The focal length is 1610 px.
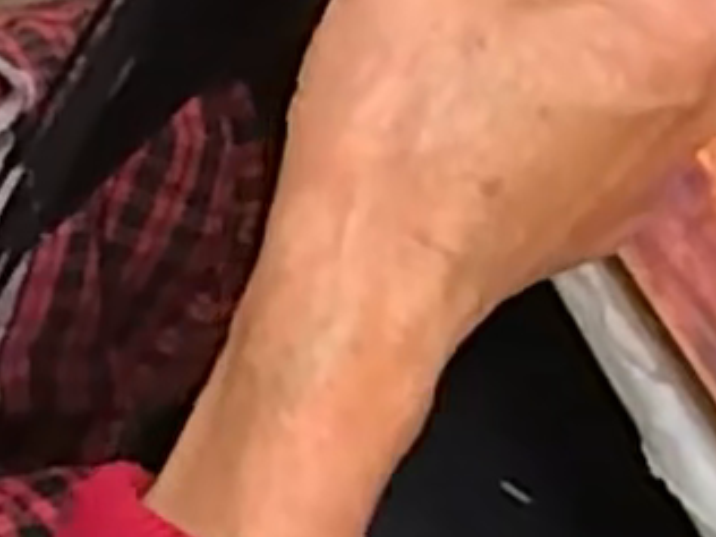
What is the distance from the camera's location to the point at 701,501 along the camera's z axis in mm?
426

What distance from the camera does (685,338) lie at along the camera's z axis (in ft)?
1.332

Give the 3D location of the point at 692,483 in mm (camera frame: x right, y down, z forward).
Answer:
(84, 55, 425)

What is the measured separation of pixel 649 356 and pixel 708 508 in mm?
41

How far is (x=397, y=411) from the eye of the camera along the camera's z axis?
10.94 inches

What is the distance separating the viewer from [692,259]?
1.348 ft

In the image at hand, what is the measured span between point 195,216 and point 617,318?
23.6 cm

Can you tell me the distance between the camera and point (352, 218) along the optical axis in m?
0.279

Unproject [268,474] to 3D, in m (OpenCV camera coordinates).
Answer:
(-0.015, 0.035, 0.272)

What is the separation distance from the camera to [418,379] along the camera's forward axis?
0.281 m

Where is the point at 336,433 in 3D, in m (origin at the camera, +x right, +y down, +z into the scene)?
(-0.004, 0.028, 0.272)

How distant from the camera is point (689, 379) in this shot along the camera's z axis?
0.412m

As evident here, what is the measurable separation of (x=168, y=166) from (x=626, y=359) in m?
0.234

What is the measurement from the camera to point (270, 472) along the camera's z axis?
272 mm

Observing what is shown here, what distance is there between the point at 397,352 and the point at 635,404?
0.169 metres

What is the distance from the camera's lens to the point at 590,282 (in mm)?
430
